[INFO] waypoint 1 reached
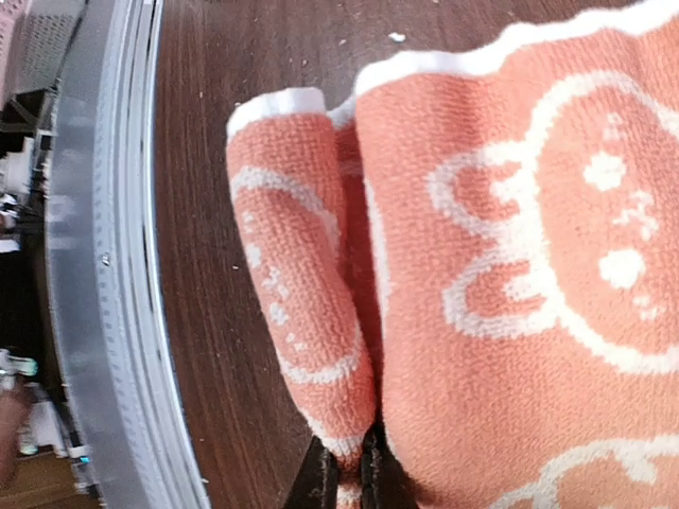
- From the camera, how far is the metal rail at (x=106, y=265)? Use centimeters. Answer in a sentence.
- The metal rail at (x=106, y=265) appears at a camera distance of 23.1 centimetres.
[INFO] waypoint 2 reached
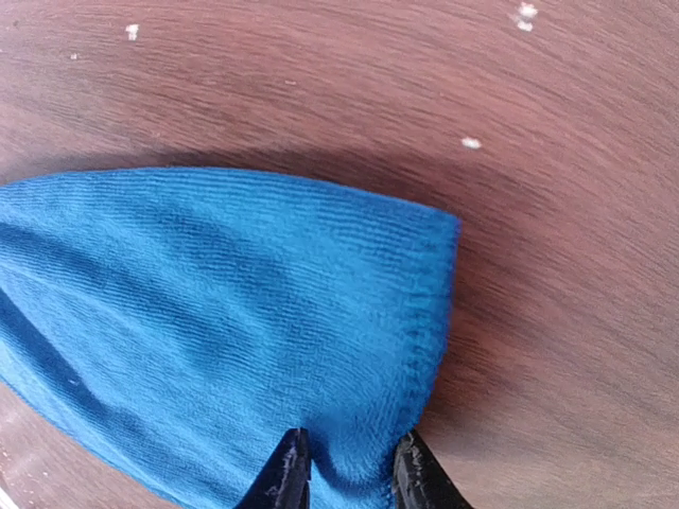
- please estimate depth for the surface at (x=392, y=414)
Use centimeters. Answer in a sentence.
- Seen from the camera, the surface at (x=392, y=414) lies at a depth of 8.0 centimetres.
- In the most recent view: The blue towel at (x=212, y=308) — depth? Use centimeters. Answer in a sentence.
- The blue towel at (x=212, y=308) appears at a camera distance of 8.9 centimetres.
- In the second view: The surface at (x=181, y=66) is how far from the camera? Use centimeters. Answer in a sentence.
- The camera's distance to the surface at (x=181, y=66) comes out to 8.4 centimetres.
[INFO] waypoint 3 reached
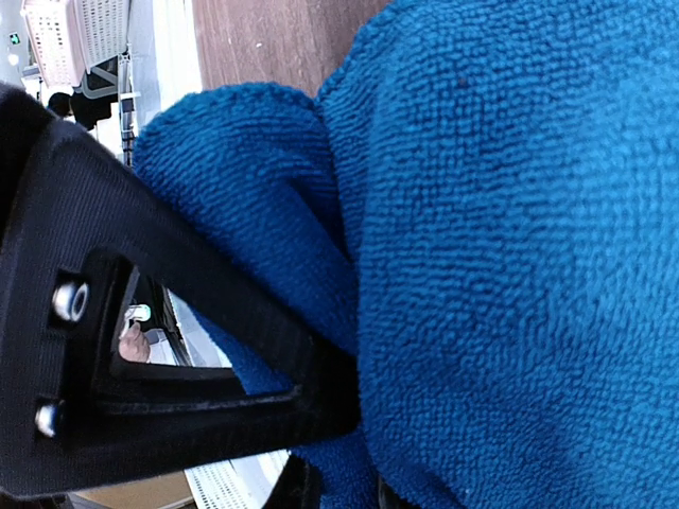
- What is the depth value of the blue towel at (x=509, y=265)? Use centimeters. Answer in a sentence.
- The image puts the blue towel at (x=509, y=265) at a depth of 4.7 centimetres.
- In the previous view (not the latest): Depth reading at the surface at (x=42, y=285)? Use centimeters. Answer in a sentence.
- The surface at (x=42, y=285) is at a depth of 10.8 centimetres.
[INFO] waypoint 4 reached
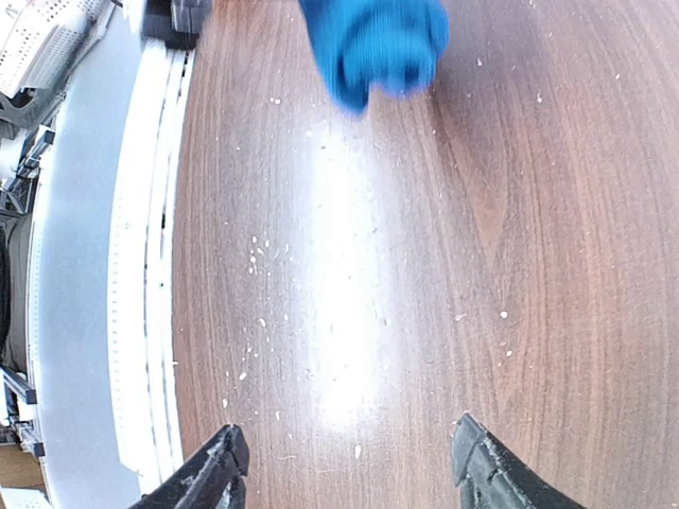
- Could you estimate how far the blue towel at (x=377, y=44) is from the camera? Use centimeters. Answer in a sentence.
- The blue towel at (x=377, y=44) is at a depth of 13.6 centimetres.
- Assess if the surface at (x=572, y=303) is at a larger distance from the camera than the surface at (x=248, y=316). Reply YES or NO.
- NO
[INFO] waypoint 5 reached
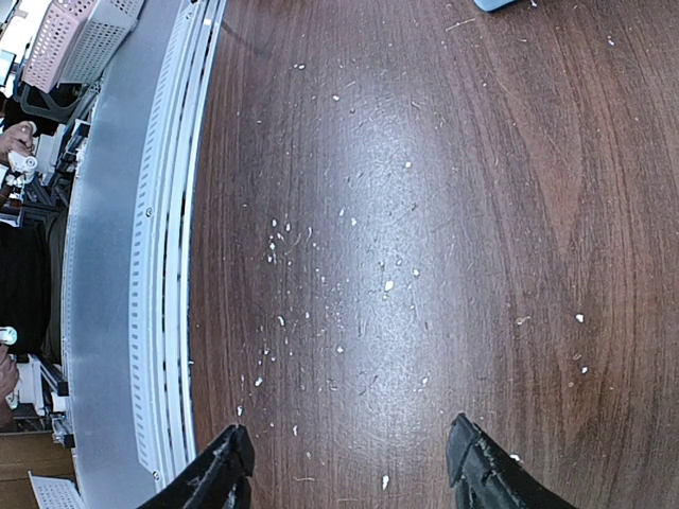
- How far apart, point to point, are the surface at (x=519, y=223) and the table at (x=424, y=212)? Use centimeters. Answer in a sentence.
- The direct distance between the surface at (x=519, y=223) and the table at (x=424, y=212) works out to 4.6 centimetres.
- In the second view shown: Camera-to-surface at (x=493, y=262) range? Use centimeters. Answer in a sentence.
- The camera sees the surface at (x=493, y=262) at a depth of 7.8 centimetres.
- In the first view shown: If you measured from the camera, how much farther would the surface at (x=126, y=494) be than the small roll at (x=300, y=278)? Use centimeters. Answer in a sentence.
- Along the optical axis, the surface at (x=126, y=494) is offset behind the small roll at (x=300, y=278) by 22.9 centimetres.
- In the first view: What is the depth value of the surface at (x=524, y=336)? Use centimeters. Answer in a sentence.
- The surface at (x=524, y=336) appears at a camera distance of 6.5 centimetres.
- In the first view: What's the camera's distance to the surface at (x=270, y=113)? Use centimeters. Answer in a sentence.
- From where the picture was taken, the surface at (x=270, y=113) is about 7.5 centimetres away.
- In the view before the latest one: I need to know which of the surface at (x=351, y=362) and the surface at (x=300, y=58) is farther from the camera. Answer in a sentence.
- Comparing the surface at (x=351, y=362) with the surface at (x=300, y=58), the object at greater depth is the surface at (x=300, y=58).
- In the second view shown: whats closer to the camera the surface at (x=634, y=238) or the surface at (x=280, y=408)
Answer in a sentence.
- Depth-wise, of the surface at (x=634, y=238) and the surface at (x=280, y=408), the nearer is the surface at (x=634, y=238).
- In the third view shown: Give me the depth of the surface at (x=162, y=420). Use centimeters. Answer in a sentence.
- Seen from the camera, the surface at (x=162, y=420) lies at a depth of 5.6 centimetres.
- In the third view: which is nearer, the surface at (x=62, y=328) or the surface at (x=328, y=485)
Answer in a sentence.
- Checking the surface at (x=62, y=328) against the surface at (x=328, y=485), the one with less depth is the surface at (x=62, y=328).
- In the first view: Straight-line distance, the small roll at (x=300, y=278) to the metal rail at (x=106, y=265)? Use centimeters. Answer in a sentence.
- distance from the small roll at (x=300, y=278) to the metal rail at (x=106, y=265) is roughly 23.1 centimetres
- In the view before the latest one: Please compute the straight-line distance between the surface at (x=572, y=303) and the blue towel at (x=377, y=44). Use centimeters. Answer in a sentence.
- A straight line from the surface at (x=572, y=303) to the blue towel at (x=377, y=44) would be 16.1 centimetres long.
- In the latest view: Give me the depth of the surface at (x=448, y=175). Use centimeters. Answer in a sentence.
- The surface at (x=448, y=175) sits 16.4 centimetres from the camera.
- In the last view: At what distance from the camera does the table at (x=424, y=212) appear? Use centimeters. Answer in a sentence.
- In camera coordinates, the table at (x=424, y=212) has a depth of 16.9 centimetres.
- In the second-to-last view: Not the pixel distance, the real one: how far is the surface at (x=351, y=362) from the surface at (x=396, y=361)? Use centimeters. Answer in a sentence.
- The straight-line distance between the surface at (x=351, y=362) and the surface at (x=396, y=361) is 2.9 centimetres.
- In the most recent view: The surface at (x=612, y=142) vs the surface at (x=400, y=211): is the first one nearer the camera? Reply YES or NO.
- YES
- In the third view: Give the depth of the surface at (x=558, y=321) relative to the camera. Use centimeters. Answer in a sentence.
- The camera sees the surface at (x=558, y=321) at a depth of 4.4 centimetres.
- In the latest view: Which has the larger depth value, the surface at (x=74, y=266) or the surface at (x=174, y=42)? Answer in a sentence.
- Comparing how far the surface at (x=74, y=266) and the surface at (x=174, y=42) are from the camera, the farther is the surface at (x=74, y=266).
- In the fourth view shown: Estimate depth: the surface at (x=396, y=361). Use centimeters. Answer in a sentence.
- The z-distance from the camera to the surface at (x=396, y=361) is 20.5 centimetres.
